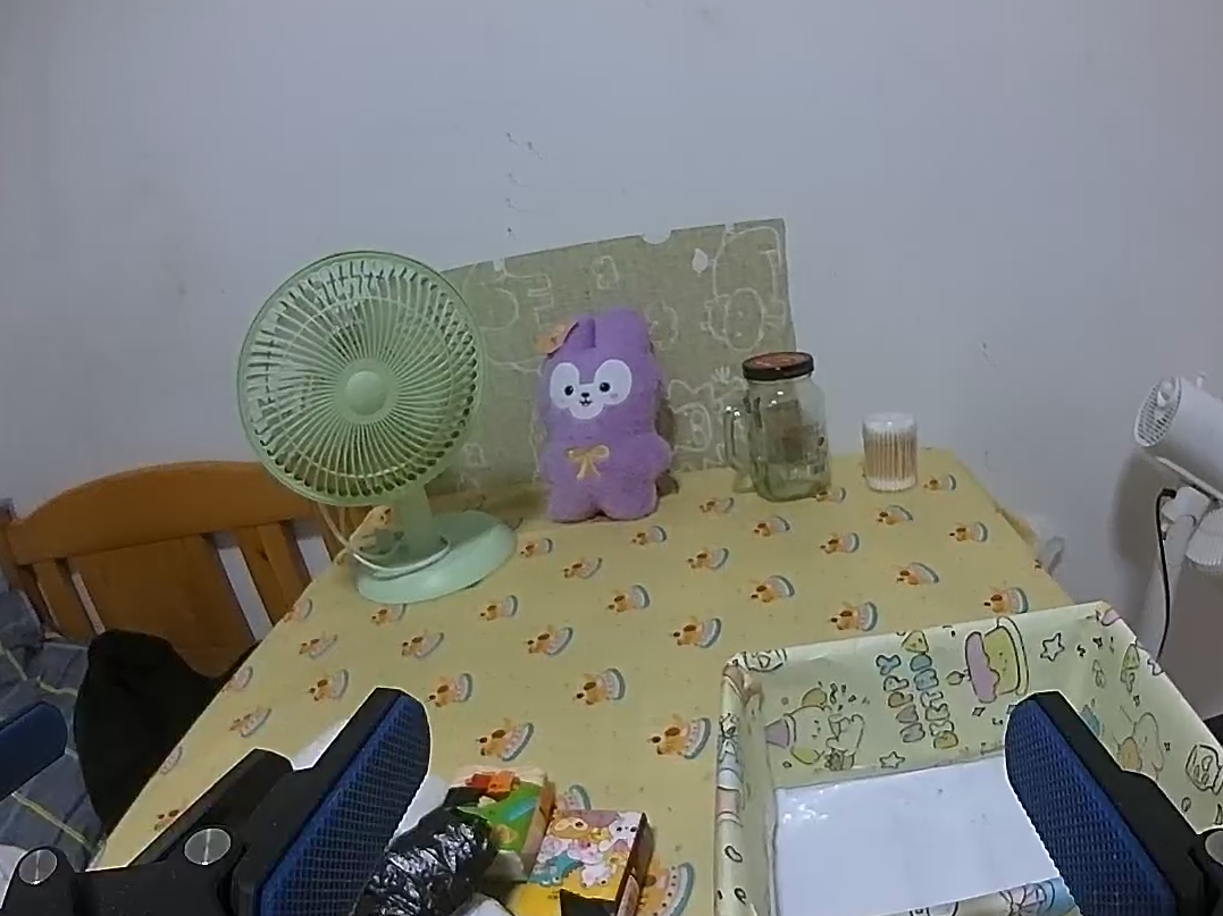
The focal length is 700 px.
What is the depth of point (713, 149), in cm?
68.0
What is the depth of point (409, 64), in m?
0.624
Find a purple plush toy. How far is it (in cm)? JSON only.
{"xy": [604, 461], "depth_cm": 69.1}
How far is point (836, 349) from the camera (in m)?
0.766
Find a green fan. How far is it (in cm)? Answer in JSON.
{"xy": [358, 375], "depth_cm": 48.3}
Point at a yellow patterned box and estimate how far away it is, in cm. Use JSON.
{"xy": [888, 891], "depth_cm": 27.4}
